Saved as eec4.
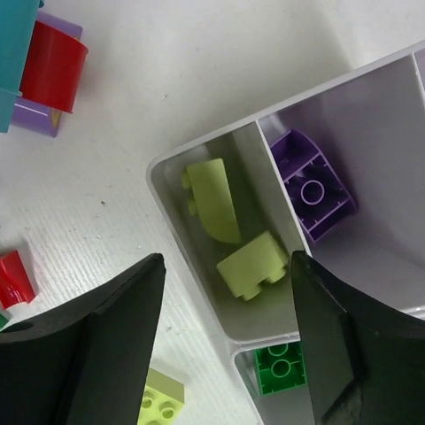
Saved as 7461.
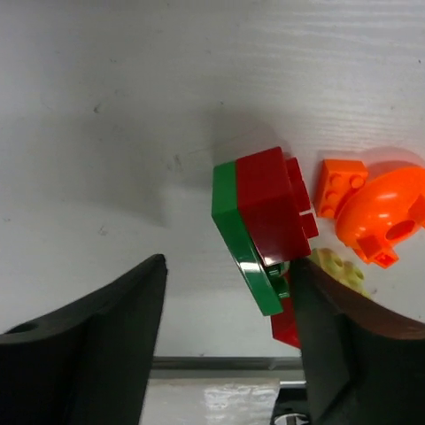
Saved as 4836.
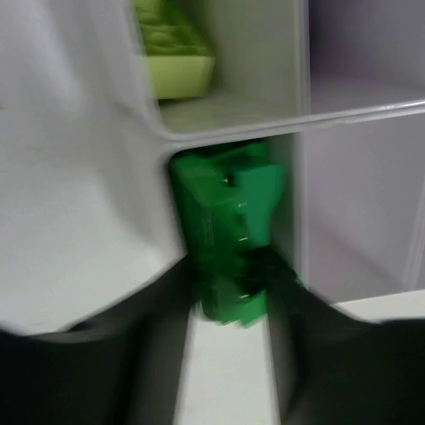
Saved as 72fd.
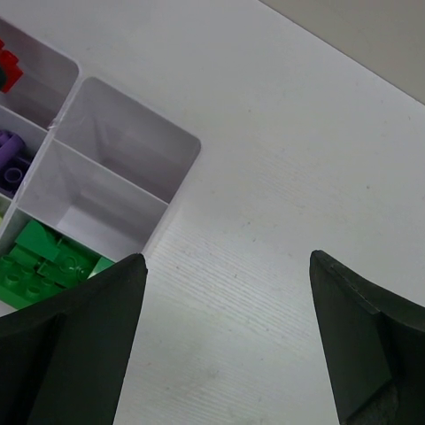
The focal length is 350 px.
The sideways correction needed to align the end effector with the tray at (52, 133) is 12.3 centimeters to the left.
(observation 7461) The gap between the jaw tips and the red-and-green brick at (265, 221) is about 3.8 centimeters.
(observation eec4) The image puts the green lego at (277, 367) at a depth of 22.7 centimeters.
